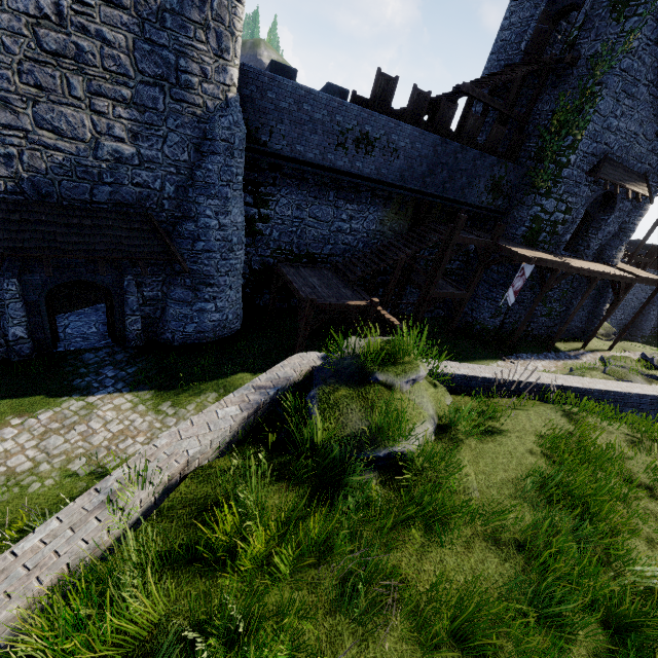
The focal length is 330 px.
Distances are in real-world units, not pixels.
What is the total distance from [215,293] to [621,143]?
23585mm

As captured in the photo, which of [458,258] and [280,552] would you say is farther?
[458,258]

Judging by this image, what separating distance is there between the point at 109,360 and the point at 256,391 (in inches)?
374

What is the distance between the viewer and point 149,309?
13.0 m

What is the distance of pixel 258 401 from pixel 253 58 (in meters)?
99.7

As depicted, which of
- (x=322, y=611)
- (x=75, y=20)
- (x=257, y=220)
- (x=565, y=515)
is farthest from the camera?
(x=257, y=220)

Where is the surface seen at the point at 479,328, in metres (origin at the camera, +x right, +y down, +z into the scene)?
(9.67, -0.03, 21.12)

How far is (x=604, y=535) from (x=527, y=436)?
218 cm

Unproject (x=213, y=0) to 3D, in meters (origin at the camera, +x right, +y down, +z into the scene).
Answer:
(-3.29, -9.35, 9.37)

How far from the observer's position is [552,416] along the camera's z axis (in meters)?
7.21

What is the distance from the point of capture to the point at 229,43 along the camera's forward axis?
10.1m

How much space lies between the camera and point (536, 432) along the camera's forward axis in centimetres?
660

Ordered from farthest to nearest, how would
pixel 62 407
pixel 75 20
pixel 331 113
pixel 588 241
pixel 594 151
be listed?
pixel 588 241 > pixel 594 151 > pixel 331 113 > pixel 62 407 > pixel 75 20

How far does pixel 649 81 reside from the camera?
1705cm

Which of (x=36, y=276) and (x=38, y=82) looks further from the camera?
(x=36, y=276)

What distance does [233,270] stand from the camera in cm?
1352

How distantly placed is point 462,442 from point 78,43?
12.9 m

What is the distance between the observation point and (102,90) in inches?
357

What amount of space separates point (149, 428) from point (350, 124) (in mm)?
14231

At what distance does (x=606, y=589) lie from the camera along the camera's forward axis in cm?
373

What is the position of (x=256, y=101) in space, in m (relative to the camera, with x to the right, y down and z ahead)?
(-2.76, -8.66, 12.51)

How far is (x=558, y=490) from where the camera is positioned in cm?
482

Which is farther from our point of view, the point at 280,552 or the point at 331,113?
the point at 331,113
